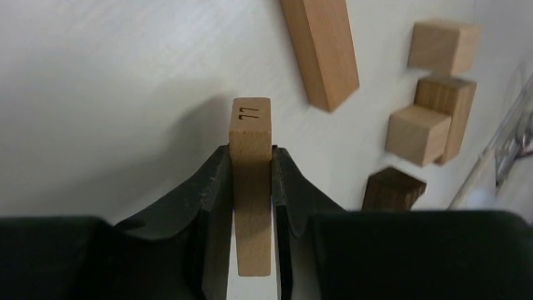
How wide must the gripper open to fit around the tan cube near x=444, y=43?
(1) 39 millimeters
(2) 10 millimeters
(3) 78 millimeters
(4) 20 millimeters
(1)
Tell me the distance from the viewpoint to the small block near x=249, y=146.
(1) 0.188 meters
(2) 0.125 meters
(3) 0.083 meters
(2)
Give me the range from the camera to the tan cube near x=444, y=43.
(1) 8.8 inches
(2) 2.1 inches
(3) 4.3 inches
(1)
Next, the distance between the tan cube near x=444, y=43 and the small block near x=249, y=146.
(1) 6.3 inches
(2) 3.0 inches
(1)
